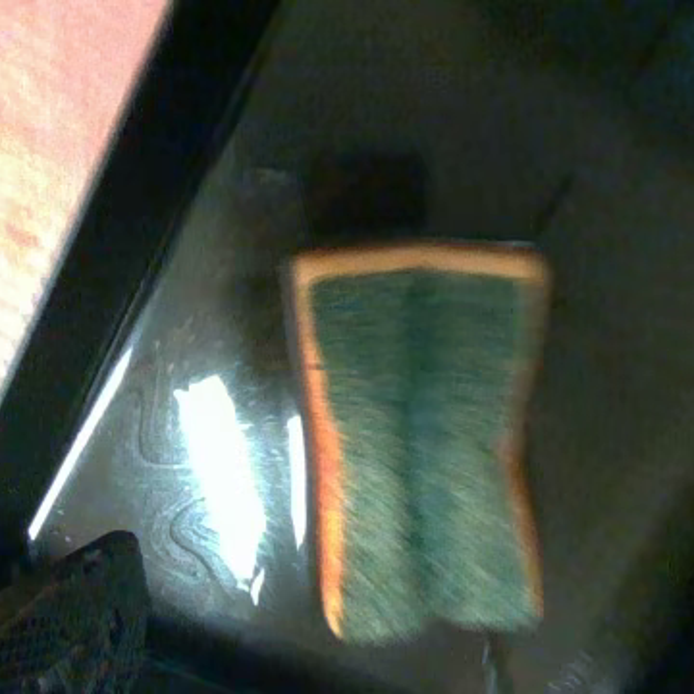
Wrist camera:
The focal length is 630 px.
How far from the tips of my gripper is the sponge at (421, 444) (millimetres)? Tell me briefly.
Approximately 45 millimetres.
